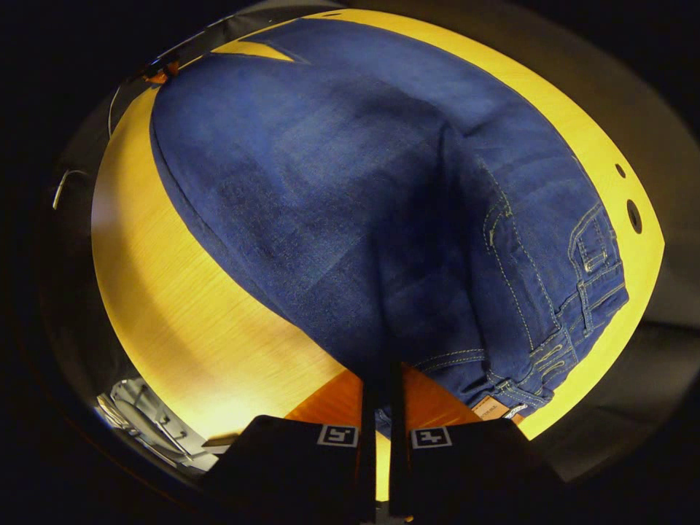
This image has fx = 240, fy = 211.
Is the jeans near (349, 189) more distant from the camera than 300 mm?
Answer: No.
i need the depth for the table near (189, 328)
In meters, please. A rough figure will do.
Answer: Roughly 0.15 m.
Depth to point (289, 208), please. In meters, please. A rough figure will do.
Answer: Roughly 0.14 m.
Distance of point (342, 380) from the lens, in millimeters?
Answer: Roughly 105 mm.
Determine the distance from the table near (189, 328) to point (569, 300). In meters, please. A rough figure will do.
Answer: Roughly 0.30 m.
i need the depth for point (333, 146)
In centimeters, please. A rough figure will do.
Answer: Roughly 14 cm.
